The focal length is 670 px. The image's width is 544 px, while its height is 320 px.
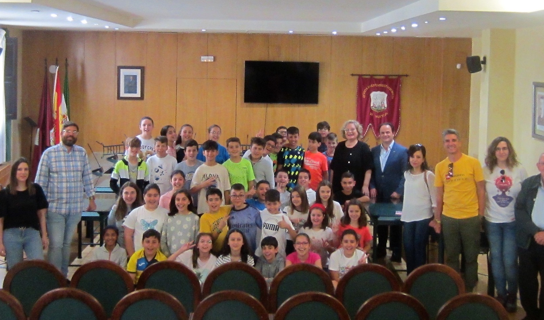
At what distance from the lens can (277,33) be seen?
1174 cm

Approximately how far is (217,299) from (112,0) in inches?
200

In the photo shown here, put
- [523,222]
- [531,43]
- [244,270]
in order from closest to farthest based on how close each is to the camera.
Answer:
[244,270]
[523,222]
[531,43]

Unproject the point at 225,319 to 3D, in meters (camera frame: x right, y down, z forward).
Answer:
(-0.25, 0.85, 3.61)

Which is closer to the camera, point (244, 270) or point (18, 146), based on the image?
point (244, 270)

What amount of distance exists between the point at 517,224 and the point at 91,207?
142 inches

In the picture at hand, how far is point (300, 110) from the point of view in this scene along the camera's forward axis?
1197cm

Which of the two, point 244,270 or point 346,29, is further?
point 346,29

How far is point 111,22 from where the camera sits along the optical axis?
9484mm

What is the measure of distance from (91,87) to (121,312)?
343 inches

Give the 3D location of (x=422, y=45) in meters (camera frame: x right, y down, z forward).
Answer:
(2.67, -2.03, 12.00)

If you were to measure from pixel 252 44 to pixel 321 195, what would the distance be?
6275 mm

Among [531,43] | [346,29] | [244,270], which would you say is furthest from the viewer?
[346,29]

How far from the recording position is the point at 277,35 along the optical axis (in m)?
11.8

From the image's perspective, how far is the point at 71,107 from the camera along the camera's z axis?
11.7 m

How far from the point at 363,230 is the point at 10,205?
2.94 m

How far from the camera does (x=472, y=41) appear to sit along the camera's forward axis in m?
11.7

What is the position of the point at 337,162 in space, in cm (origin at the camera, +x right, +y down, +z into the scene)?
(70, 2, 724)

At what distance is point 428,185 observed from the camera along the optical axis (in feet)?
19.9

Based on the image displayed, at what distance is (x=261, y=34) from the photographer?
462 inches

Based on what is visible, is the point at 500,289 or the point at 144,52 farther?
the point at 144,52

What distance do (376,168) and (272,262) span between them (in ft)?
7.97

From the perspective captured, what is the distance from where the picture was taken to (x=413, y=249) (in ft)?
20.4
